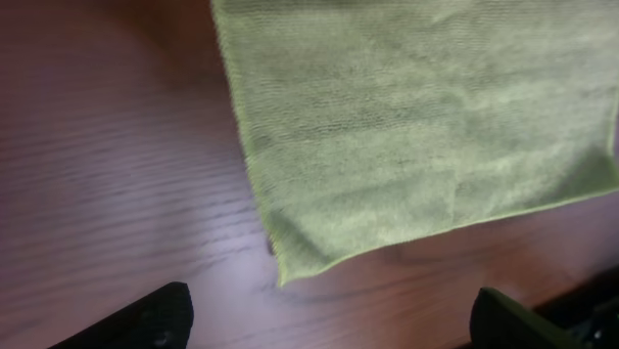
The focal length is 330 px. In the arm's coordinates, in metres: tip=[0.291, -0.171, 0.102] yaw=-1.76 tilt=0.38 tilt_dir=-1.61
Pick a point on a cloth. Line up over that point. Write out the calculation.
Cloth: at (425, 107)
Where the gripper would land: (256, 171)
Gap right in the picture ≈ 0.110 m
Gap up in the picture ≈ 0.030 m
Picture right, in the arm's axes = (cos(yaw), sin(yaw)) = (cos(-1.76), sin(-1.76)) = (-0.188, -0.982)
Picture up, in the arm's axes = (-sin(yaw), cos(yaw)) = (0.982, -0.188)
Move = gap right * picture right + gap up * picture up = 0.110 * (-0.188, -0.982) + 0.030 * (0.982, -0.188) = (0.009, -0.114) m
New position = tip + move = (0.291, -0.171) + (0.009, -0.114) = (0.300, -0.285) m
Length of the move = sqrt(0.009^2 + (-0.114)^2) = 0.114 m
Already lined up (within 0.02 m)? 0.114 >= 0.02, so no
